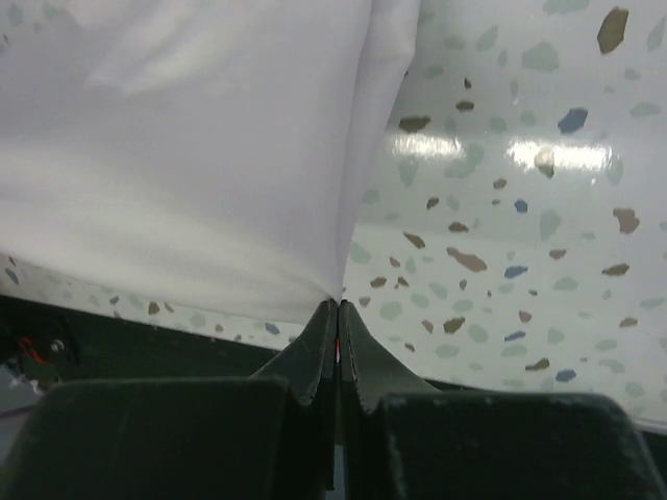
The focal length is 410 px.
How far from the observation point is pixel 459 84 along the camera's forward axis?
0.776ft

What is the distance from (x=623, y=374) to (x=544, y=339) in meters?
0.06

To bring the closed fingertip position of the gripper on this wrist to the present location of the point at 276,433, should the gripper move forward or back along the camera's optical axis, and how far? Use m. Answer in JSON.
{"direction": "back", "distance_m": 0.114}

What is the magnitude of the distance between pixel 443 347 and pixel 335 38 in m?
0.24

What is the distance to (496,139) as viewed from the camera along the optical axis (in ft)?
0.81

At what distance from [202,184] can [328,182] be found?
88 millimetres

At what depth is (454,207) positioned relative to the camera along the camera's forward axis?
0.27 meters

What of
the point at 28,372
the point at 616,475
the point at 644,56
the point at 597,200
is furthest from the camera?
the point at 28,372

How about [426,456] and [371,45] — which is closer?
[426,456]

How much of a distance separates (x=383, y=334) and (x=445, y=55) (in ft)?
0.71

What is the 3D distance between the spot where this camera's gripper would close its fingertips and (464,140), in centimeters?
15.6

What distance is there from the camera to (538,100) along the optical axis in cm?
23.0

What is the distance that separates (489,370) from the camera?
13.22 inches

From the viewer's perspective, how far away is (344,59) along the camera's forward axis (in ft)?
0.78

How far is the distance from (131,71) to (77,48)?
0.148 feet

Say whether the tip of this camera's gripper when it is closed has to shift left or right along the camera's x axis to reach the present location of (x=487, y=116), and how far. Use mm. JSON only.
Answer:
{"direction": "right", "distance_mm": 87}

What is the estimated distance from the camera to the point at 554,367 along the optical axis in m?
0.32

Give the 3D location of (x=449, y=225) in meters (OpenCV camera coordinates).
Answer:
(0.074, -0.021, 0.282)

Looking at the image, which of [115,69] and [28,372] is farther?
[28,372]

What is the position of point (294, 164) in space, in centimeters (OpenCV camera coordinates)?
(-3.1, -6.0, 26.8)

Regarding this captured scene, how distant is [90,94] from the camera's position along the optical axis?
0.28 m

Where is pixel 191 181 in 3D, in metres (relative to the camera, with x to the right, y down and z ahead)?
(-0.105, -0.052, 0.284)

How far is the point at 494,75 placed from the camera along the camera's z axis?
0.23 meters

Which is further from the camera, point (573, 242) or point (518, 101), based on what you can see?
point (573, 242)

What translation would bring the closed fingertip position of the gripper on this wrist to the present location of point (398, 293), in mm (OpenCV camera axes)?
(46, 11, 172)

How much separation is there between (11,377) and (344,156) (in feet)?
1.87

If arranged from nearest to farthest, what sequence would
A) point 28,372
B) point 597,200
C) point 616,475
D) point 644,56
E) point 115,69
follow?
point 616,475, point 644,56, point 597,200, point 115,69, point 28,372
